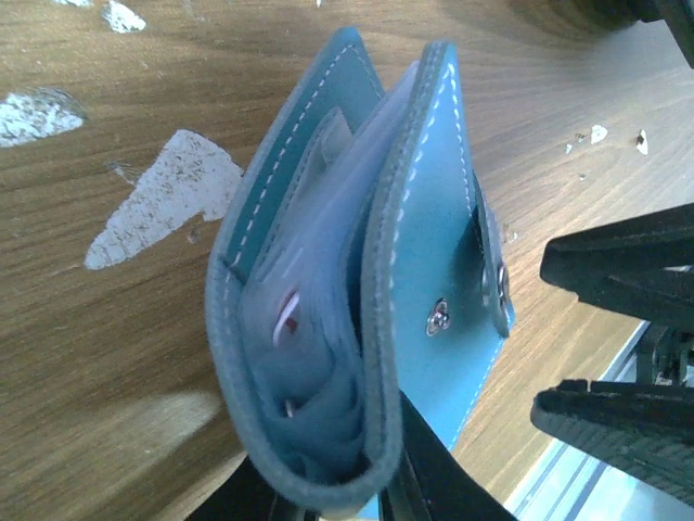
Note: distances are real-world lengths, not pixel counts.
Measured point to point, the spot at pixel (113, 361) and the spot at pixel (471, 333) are 84 millimetres apart.
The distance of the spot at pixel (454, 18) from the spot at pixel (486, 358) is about 102 millimetres.
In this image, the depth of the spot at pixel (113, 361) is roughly 78 millimetres.
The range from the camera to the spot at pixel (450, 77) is 64 millimetres.
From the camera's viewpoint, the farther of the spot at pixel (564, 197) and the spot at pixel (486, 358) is the spot at pixel (564, 197).
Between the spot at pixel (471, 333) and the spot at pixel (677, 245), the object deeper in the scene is the spot at pixel (471, 333).
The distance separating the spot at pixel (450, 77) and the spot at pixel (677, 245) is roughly 60 millimetres.
